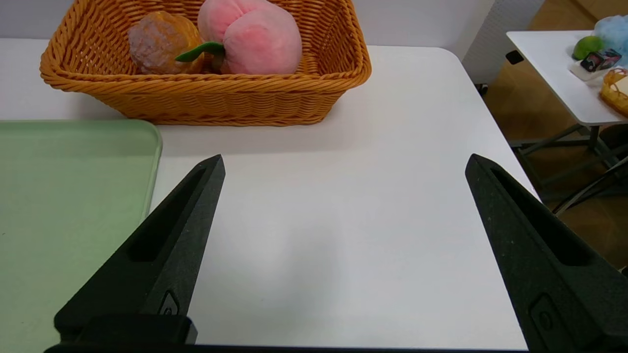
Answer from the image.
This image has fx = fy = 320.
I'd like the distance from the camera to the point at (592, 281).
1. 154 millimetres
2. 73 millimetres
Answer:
2
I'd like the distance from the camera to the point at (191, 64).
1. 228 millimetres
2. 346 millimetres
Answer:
2
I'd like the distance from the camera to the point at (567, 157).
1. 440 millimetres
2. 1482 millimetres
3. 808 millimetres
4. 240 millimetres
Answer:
2
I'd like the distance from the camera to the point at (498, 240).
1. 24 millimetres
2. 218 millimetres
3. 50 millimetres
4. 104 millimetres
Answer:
4
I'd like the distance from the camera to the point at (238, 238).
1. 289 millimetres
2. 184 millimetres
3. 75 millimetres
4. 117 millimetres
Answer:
1
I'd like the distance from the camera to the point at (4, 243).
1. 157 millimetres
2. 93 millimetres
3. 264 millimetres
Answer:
3
